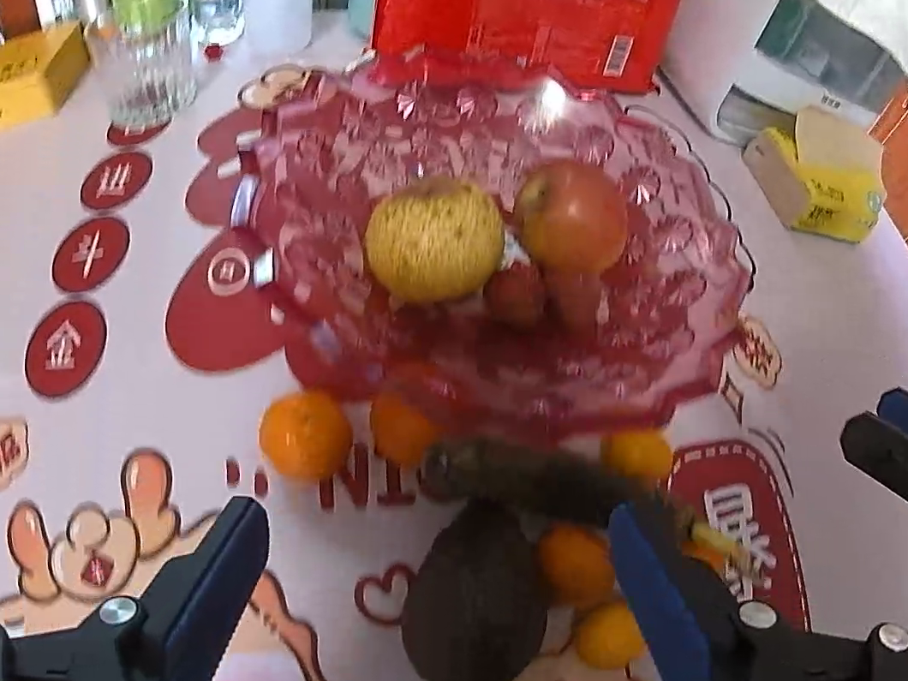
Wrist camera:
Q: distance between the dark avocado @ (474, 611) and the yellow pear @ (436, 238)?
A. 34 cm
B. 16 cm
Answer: B.
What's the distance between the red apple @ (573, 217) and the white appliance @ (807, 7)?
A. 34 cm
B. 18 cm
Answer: A.
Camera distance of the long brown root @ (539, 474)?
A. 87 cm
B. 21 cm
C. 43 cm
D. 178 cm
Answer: B.
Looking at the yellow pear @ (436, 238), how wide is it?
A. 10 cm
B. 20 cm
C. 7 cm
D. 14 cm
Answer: C.
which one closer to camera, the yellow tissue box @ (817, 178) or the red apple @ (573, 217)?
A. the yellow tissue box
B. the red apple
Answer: B.
